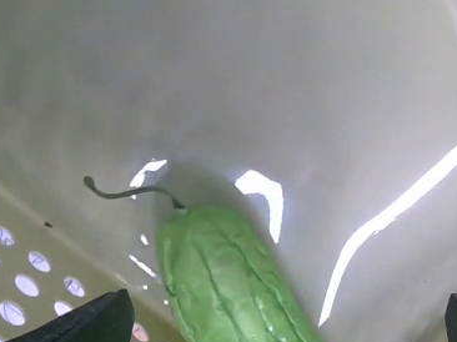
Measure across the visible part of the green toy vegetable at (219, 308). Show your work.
Actual size ~ 4.2 cm
Edges: (181, 333), (279, 271)
Apparent size = sqrt((279 - 181)**2 + (333 - 271)**2) = 116 px
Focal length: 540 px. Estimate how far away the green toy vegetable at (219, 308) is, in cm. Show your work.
Depth = focal length * actual size / apparent size = 540 * 4.2 / 116 = 19.6 cm
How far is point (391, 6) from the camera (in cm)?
19.2
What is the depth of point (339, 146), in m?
0.21
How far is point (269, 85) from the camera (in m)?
0.20
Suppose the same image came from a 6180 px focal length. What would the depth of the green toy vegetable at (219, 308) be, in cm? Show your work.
Depth = focal length * actual size / apparent size = 6180 * 4.2 / 116 = 223.8 cm
